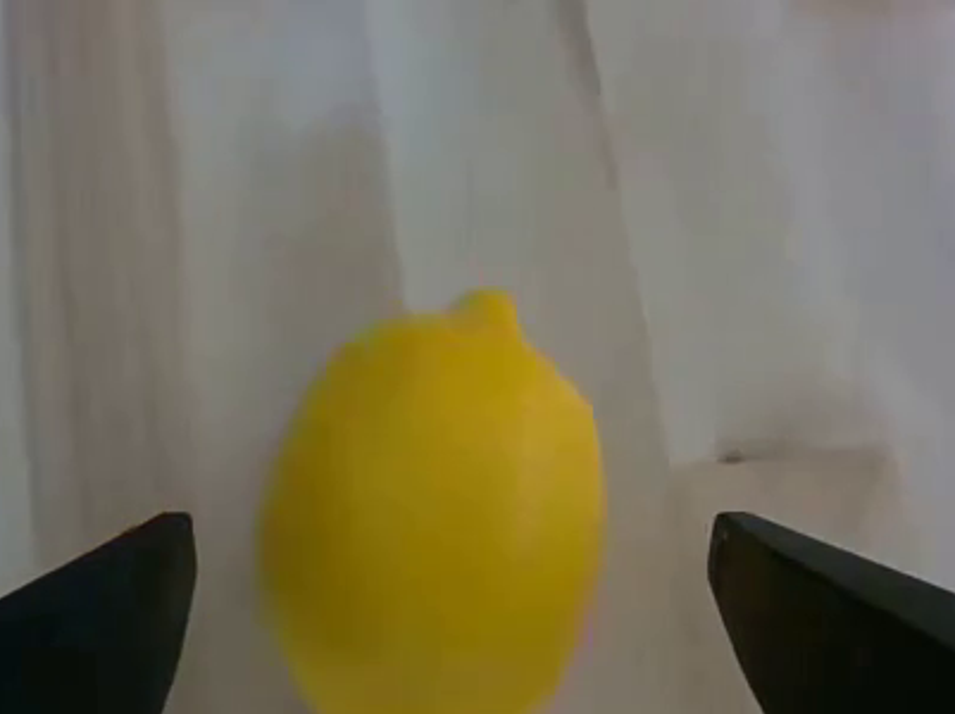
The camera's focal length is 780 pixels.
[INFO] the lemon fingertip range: 1.4 centimetres
